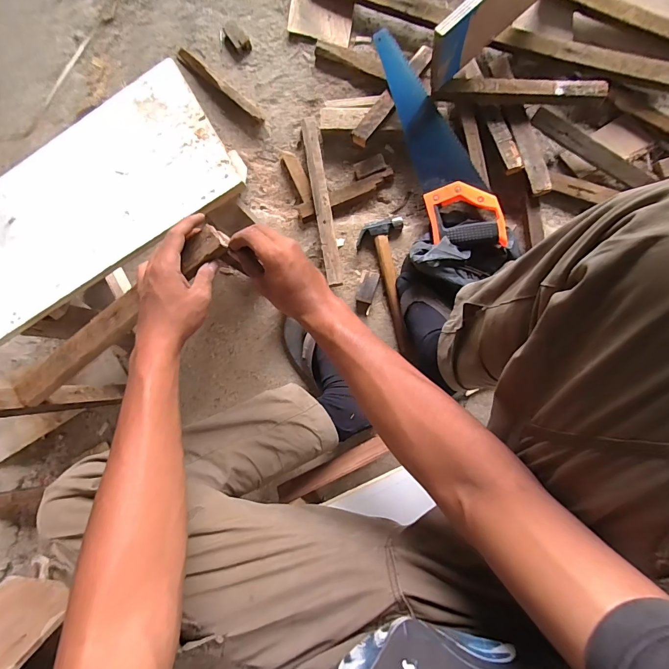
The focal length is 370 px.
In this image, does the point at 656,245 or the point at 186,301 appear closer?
the point at 656,245

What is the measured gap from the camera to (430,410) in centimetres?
32.7

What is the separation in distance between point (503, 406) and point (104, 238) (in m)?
0.527

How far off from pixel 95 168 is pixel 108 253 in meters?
0.130

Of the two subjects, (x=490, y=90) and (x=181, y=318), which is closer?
(x=181, y=318)

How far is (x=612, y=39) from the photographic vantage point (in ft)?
2.136

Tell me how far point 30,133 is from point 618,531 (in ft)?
3.744

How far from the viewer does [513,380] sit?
31.1 cm

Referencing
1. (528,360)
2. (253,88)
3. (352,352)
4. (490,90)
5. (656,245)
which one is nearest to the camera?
(656,245)

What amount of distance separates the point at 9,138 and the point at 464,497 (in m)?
1.092

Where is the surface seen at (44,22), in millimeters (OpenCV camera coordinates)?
(-624, -671, 806)

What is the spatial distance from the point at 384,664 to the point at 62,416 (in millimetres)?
793

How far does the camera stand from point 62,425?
786 millimetres

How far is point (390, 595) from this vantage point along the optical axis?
1.148ft

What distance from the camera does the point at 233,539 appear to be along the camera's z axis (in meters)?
0.397

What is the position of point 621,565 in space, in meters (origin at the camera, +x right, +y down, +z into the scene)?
(0.170, 0.137, 0.222)

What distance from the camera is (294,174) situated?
73.9 centimetres

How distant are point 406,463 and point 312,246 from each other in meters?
0.502

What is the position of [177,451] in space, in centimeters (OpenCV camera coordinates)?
(-14.5, 10.8, 34.5)

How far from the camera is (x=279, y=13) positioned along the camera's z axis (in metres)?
0.766

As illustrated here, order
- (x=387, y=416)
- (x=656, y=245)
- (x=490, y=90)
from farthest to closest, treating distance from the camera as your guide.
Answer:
(x=490, y=90) → (x=387, y=416) → (x=656, y=245)

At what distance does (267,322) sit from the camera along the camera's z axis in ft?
2.471

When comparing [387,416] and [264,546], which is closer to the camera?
[387,416]
